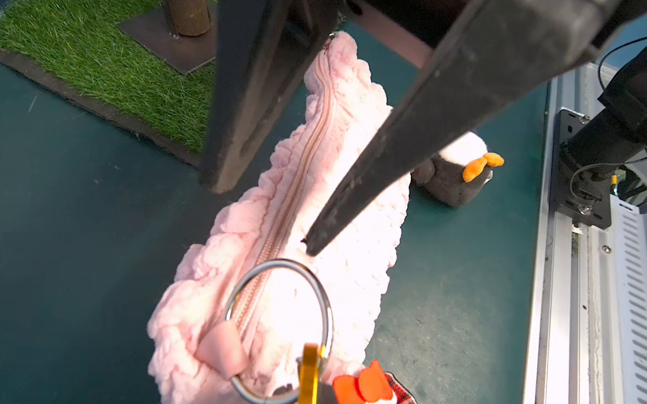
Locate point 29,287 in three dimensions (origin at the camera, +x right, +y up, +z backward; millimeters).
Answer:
(-237, -65, -224)

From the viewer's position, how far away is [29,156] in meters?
0.28

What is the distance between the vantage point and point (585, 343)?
0.30 metres

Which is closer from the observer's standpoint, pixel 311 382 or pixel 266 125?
pixel 311 382

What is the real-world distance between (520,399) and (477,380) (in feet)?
0.13

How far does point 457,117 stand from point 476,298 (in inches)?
10.80

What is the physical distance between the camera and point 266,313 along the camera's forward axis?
0.11 metres

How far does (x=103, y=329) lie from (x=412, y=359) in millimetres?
254

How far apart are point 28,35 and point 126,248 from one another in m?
0.30

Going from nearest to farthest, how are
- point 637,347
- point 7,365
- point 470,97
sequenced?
1. point 470,97
2. point 7,365
3. point 637,347

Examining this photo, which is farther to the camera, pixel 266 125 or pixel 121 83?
pixel 121 83

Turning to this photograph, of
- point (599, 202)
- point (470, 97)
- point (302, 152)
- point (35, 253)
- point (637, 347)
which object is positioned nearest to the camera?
point (470, 97)

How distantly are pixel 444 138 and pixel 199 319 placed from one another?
10.2 centimetres

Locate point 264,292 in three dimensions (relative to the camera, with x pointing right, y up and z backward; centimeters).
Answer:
(-2.4, -3.4, -11.6)

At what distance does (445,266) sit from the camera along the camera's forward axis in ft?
1.01

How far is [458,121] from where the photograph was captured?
74mm

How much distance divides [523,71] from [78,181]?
1.149 ft

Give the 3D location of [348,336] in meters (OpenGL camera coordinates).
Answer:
(0.011, -0.058, -0.134)

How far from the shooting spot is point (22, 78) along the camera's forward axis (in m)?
0.33

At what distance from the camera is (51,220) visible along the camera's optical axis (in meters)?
0.25

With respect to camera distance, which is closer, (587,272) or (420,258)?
(420,258)

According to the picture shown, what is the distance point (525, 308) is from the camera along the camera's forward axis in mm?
302

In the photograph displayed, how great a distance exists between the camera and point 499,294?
0.30 m
